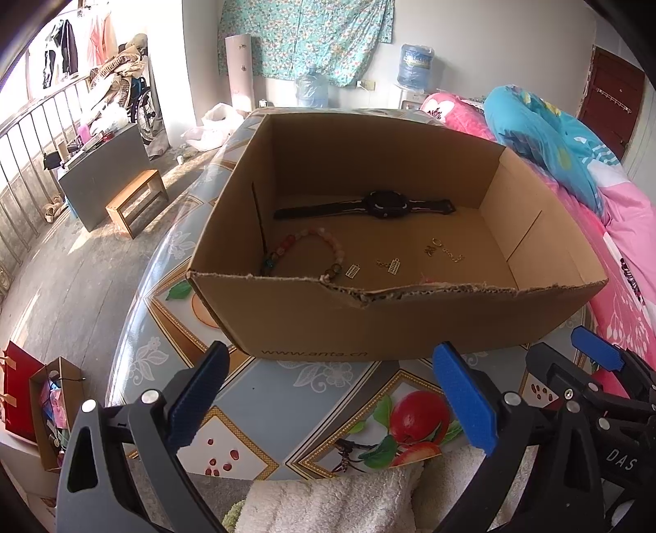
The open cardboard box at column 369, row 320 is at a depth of 12.6 centimetres.
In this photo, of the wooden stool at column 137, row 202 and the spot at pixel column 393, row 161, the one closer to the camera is the spot at pixel column 393, row 161.
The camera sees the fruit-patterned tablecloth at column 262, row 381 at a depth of 18.0 centimetres.
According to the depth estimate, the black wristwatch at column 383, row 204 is 28.8 centimetres from the camera.
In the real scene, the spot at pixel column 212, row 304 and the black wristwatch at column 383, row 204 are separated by 23.3 centimetres, point to point.
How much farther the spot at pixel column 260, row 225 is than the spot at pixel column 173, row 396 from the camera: 16.4 centimetres.
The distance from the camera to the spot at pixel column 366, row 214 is 29.6 centimetres.
